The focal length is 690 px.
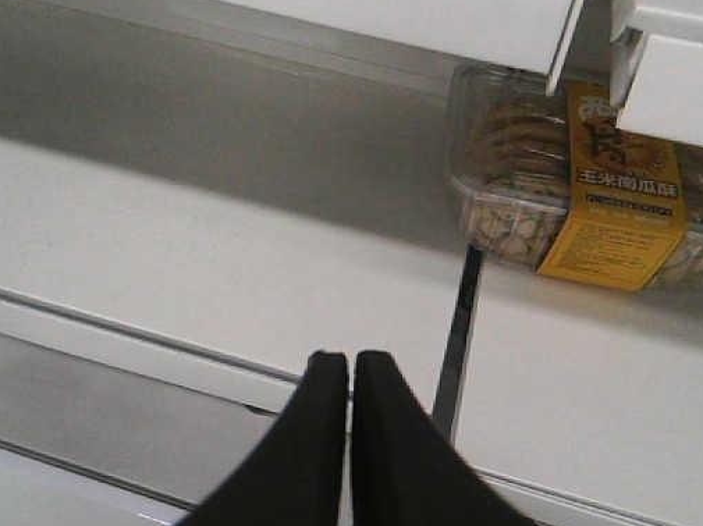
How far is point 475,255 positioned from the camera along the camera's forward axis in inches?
20.50

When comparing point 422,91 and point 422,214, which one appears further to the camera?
point 422,91

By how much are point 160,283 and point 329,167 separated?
17.2 centimetres

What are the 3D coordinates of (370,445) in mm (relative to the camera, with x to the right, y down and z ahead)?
(3, 23, 90)

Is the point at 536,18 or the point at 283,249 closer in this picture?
the point at 536,18

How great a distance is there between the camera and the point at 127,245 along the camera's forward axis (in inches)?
19.74

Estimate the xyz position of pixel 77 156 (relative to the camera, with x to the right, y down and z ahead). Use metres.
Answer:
(-0.221, -0.086, 0.557)

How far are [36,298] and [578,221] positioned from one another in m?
0.358

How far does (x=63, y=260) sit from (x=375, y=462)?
17.78 inches

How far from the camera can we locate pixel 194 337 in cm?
45.6

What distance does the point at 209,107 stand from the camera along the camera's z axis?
1.997 ft

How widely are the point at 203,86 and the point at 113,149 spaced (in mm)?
109

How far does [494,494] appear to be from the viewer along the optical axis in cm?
7.6

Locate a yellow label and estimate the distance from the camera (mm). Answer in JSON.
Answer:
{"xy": [577, 184], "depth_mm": 442}

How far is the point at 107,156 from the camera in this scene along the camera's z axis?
560mm

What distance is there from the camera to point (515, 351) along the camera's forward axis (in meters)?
0.464

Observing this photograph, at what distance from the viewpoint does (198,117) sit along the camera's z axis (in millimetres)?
599

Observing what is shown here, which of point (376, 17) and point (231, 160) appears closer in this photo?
point (376, 17)
